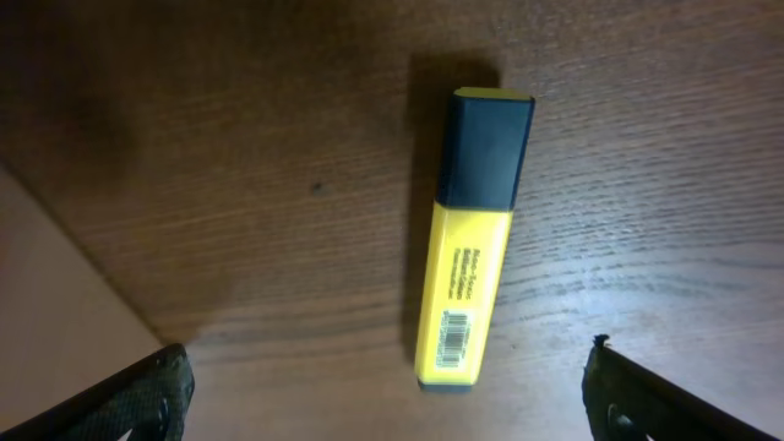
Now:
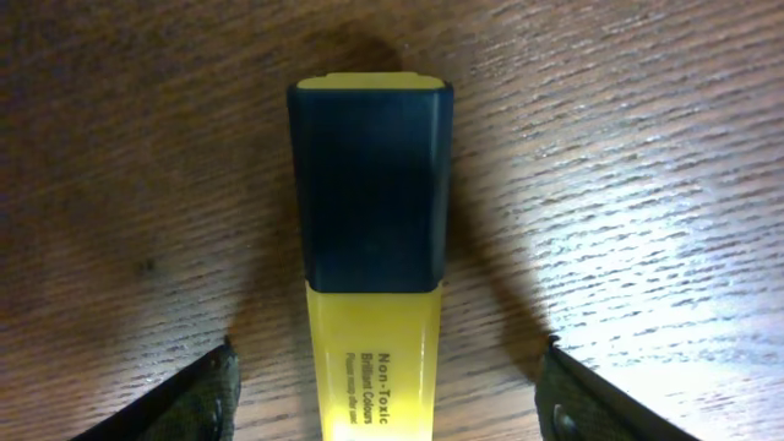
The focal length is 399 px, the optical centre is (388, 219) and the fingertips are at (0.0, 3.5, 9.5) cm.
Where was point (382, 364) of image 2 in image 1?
[475, 257]
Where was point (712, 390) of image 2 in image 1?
[650, 311]
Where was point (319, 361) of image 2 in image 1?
[434, 255]
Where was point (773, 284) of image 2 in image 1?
[693, 243]
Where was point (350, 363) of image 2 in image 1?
[457, 255]
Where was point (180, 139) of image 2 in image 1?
[367, 109]
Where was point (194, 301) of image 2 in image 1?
[343, 215]
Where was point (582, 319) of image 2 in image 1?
[579, 253]
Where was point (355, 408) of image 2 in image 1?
[453, 288]
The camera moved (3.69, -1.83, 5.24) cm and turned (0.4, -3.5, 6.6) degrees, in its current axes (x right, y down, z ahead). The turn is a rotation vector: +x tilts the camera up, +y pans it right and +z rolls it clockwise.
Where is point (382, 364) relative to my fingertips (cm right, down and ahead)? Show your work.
Same point in image 1: (475, 257)
Lens distortion: small
With the camera's turn undone = (475, 257) rotated by (-0.4, 3.5, -6.6) degrees = (505, 249)
Shift in x = 505 − 382 = 123 px
Pixels from centre = 505 − 388 = 117 px
Depth = (focal length × move right − pixels from centre × move ahead) / shift = (399 × 3.69 − 117 × 5.24) / 123 = (1472.31 − 613.08) / 123 = 859.23 / 123 = 7.0 cm
Right of the camera = (x − centre x) × depth / focal length = (382 − 388) × 7.0 / 399 = -0.1 cm
Down from the camera = (y − centre y) × depth / focal length = (364 − 219) × 7.0 / 399 = 2.5 cm
Offset = (right, down, depth) − fingertips = (-0.1, 2.5, 7.0) − (0.0, 3.5, 9.5) = (-0.1, -1.0, -2.5) cm
Between the fingers? no
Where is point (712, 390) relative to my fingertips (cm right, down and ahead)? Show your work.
Same point in image 1: (650, 311)
Lens distortion: small
With the camera's turn undone = (650, 311) rotated by (-0.4, 3.5, -6.6) degrees = (696, 284)
Shift in y = 284 − 390 = -106 px
Pixels from centre = 284 − 219 = 65 px
Depth = (focal length × move down − pixels from centre × move ahead) / shift = (399 × (-1.83) − 65 × 5.24) / (-106) = (-730.17 − 340.6) / (-106) = -1070.77 / (-106) = 10.1 cm
Right of the camera = (x − centre x) × depth / focal length = (712 − 388) × 10.1 / 399 = 8.2 cm
Down from the camera = (y − centre y) × depth / focal length = (390 − 219) × 10.1 / 399 = 4.3 cm
Offset = (right, down, depth) − fingertips = (8.2, 4.3, 10.1) − (0.0, 3.5, 9.5) = (8.2, 0.8, 0.6) cm
Between the fingers? no
